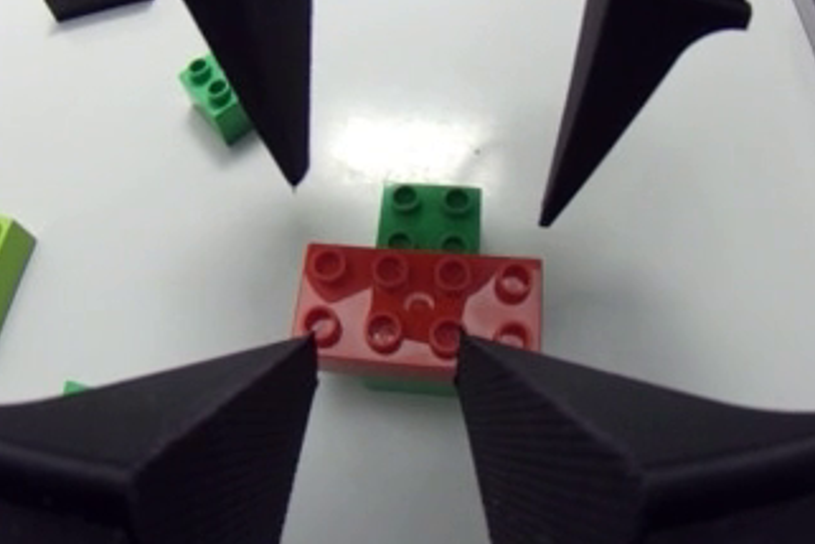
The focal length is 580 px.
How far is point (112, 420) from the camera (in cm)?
5.2
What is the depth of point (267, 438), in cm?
7.9
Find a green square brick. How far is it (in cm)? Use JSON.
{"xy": [427, 212], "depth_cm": 17.6}
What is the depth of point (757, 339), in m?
0.165
